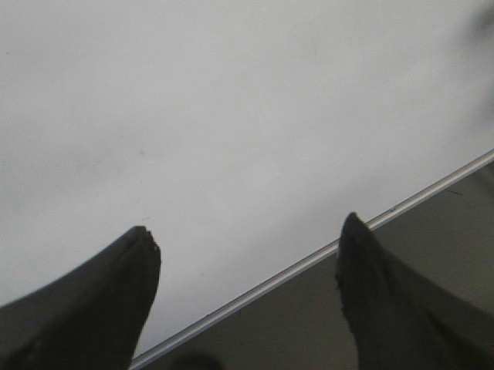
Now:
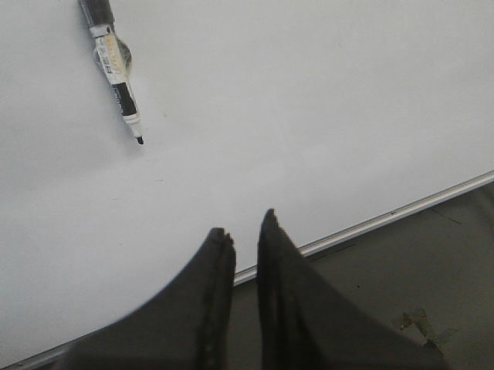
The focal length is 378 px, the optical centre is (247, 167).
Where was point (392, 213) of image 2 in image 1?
[392, 210]
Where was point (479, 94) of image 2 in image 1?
[465, 79]
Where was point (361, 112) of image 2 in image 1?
[346, 116]
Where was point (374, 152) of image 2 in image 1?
[365, 154]
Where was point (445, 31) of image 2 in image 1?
[422, 21]
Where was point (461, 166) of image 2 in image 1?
[455, 153]
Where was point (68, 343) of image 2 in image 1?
out of view
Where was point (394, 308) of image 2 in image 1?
hidden
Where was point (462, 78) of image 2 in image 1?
[446, 65]
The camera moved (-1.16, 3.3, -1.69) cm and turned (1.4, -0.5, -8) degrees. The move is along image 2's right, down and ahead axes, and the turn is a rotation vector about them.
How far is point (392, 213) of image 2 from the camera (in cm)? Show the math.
Same point in image 1: (392, 210)
Lens distortion: small
With the camera's turn undone = (392, 210) rotated by (-1.4, 0.5, 8) degrees = (388, 240)
Parallax in y = 240 − 213 = 27 px
Pixels from centre = 240 − 167 = 73 px
Depth = (focal length × move down − pixels from centre × move ahead) ÷ parallax = (378 × 3.3 − 73 × (-1.69)) ÷ 27 = (1247.4 − (-123.37)) ÷ 27 = 1370.77 ÷ 27 = 50.8 cm
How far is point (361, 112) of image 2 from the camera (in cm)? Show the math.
Same point in image 1: (346, 116)
Lens distortion: small
With the camera's turn undone = (346, 116) rotated by (-1.4, 0.5, 8) degrees = (355, 140)
Parallax in y = 140 − 112 = 28 px
Pixels from centre = 140 − 167 = -27 px
Depth = (focal length × move down − pixels from centre × move ahead) ÷ parallax = (378 × 3.3 − (-27) × (-1.69)) ÷ 28 = (1247.4 − 45.63) ÷ 28 = 1201.77 ÷ 28 = 42.9 cm
